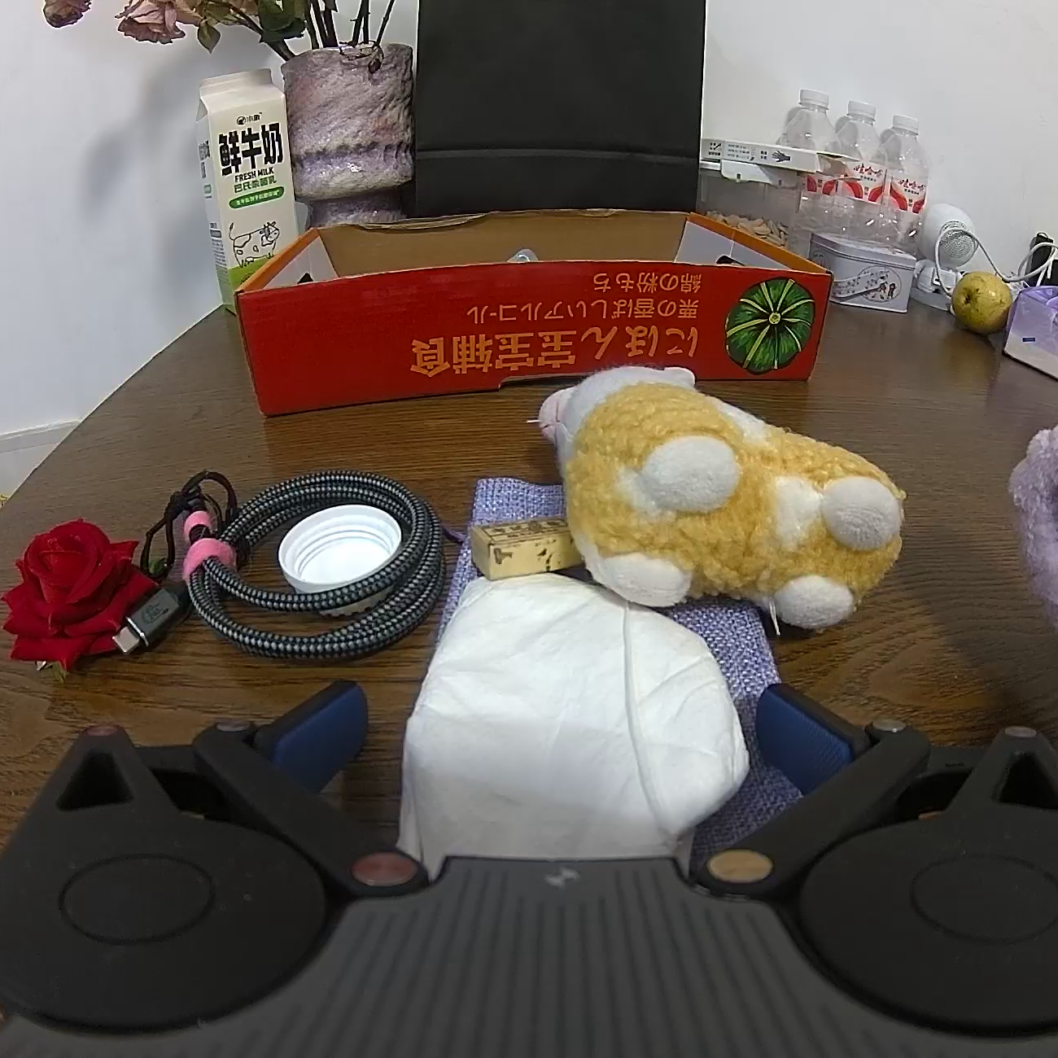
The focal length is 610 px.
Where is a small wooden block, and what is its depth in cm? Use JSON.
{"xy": [523, 550], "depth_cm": 17.6}
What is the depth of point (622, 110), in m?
0.43
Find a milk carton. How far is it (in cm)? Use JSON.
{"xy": [247, 188], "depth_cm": 40.3}
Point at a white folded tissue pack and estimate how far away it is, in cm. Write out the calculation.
Location: (576, 717)
Endpoints: (405, 731), (732, 703)
Size in pixels = √((732 − 405)² + (731 − 703)²) = 328 px
Physical size ≈ 7.5 cm
Depth = focal length × physical size / size in pixels = 610 × 7.5 / 328 = 13.9 cm
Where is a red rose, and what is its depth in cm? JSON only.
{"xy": [72, 587], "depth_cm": 14.8}
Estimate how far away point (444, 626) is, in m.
0.17
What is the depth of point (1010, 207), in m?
0.56
